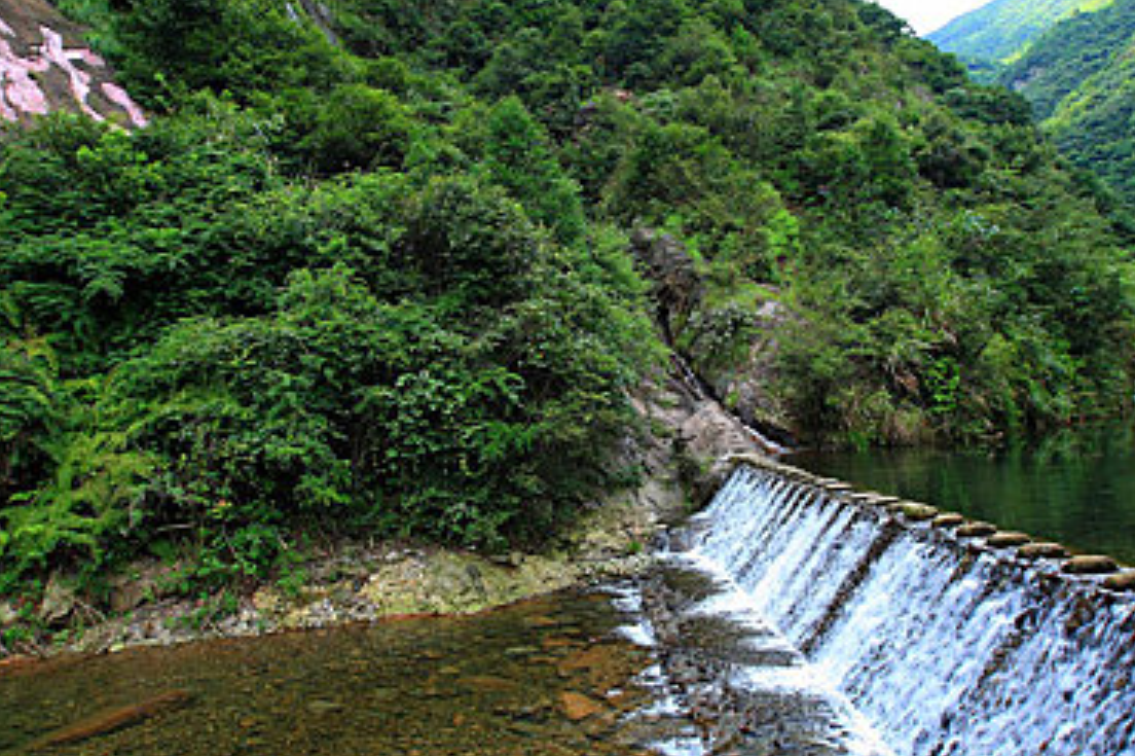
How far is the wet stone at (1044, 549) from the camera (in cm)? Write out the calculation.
Endpoints: (1017, 550), (1066, 550)
Actual size ~ 37.5 cm
Apparent size = 1066 - 1017 = 49 px
Focal length ~ 690 px
Distance = focal length * actual size / apparent size = 690 * 37.5 / 49 = 528.1 cm
